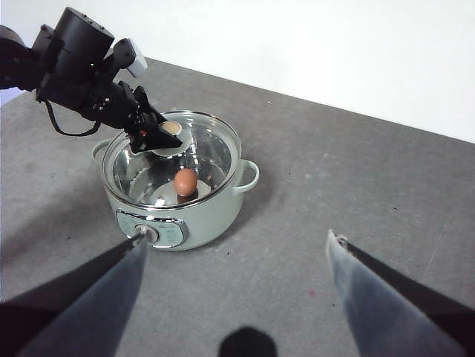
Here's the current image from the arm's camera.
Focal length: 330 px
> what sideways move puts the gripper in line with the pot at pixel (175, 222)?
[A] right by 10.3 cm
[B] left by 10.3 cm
B
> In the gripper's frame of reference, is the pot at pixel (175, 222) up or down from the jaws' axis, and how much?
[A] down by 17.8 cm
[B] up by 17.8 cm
A
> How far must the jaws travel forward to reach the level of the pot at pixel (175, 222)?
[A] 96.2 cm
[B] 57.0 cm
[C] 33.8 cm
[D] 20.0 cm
C
